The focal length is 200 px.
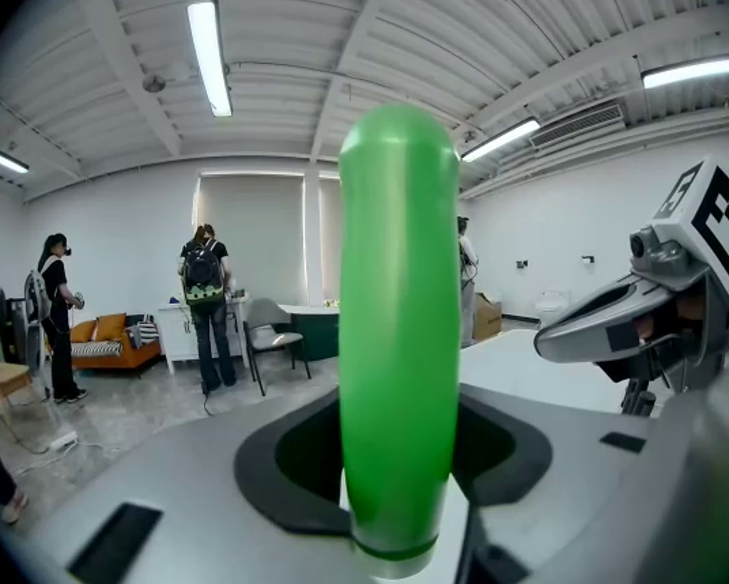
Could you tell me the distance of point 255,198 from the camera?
259.2cm

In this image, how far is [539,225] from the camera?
8.179 ft

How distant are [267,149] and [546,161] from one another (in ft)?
12.313

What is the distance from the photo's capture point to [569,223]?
6.690 ft

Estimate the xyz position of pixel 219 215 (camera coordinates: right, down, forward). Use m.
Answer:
(-1.996, -1.012, 2.441)

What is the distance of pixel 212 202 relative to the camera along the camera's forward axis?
238.9 centimetres

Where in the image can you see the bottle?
(399, 349)

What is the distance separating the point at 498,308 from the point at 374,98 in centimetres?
315.5

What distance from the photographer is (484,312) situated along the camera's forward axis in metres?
2.534

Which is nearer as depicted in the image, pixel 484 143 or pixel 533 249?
pixel 484 143

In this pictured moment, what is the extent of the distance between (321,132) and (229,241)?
1.832 metres

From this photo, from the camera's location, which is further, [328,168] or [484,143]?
[328,168]

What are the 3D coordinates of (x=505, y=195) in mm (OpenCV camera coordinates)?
(2507, -1756, 2967)

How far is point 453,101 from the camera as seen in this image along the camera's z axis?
160.2 cm

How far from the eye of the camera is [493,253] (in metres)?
3.393

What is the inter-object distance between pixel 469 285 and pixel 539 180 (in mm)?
2344

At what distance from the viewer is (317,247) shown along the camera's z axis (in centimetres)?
289.3
